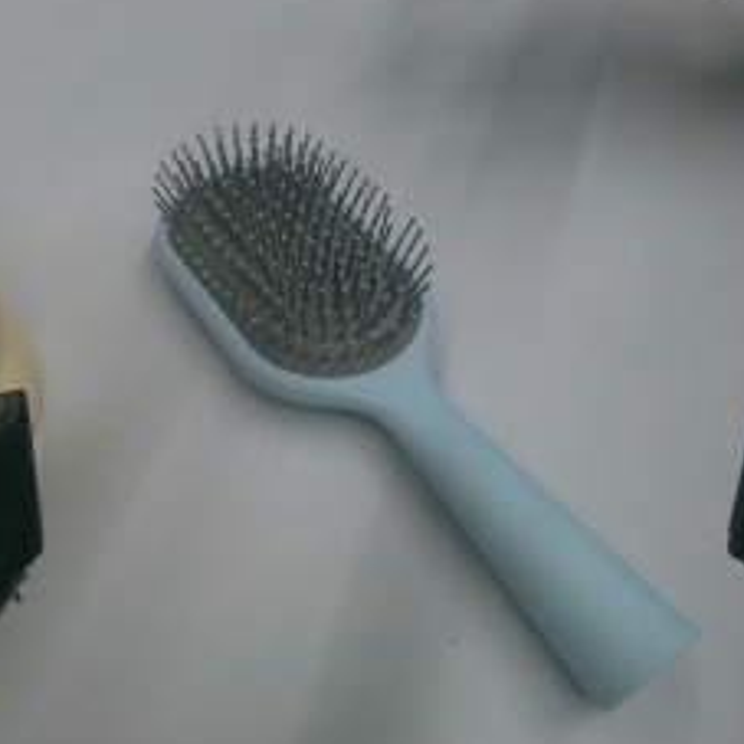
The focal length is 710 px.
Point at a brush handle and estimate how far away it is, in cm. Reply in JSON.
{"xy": [614, 627], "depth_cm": 16.8}
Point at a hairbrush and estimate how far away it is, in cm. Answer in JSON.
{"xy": [293, 263], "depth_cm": 23.4}
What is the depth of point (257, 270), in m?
0.23
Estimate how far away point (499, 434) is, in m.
0.23
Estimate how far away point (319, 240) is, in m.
0.24
